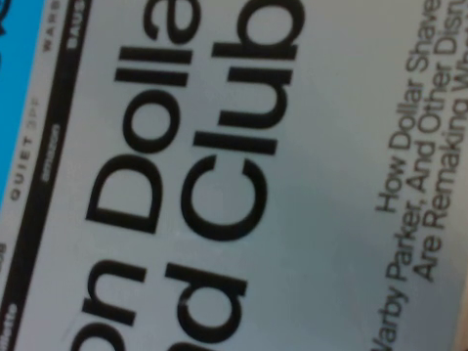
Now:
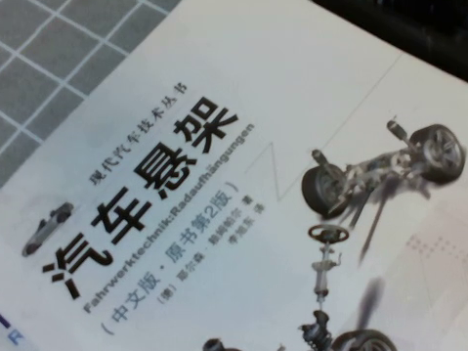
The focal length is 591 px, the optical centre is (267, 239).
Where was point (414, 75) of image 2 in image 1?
out of view
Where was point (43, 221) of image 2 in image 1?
out of view
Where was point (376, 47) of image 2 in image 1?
out of view
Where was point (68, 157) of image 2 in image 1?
out of view
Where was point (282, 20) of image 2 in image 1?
out of view
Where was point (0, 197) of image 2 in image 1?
out of view
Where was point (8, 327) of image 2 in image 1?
out of view
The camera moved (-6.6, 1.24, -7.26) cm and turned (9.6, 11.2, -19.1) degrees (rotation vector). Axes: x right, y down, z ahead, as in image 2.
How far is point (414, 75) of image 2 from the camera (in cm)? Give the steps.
In image 1: out of view, so can't triangulate
Depth by eye ≈ 24.9 cm
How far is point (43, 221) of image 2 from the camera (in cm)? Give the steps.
In image 1: out of view, so can't triangulate
Depth by eye ≈ 24.9 cm
